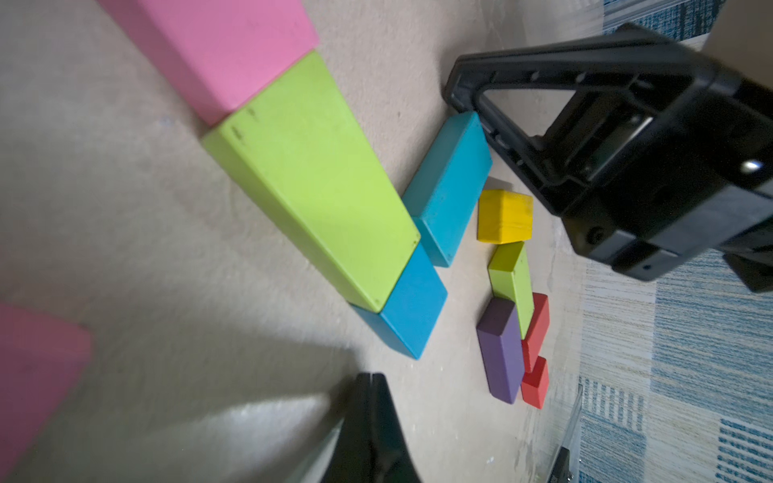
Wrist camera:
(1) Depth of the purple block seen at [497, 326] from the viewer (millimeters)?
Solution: approx. 156 mm
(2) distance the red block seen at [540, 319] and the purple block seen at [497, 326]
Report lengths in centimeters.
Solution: approx. 8.5 cm
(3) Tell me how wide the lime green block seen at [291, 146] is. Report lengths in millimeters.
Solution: approx. 31 mm
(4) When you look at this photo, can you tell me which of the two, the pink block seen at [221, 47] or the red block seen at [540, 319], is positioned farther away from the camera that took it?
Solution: the red block
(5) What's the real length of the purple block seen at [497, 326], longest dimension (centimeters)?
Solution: approx. 6.6 cm
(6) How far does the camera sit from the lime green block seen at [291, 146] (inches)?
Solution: approx. 2.3 in
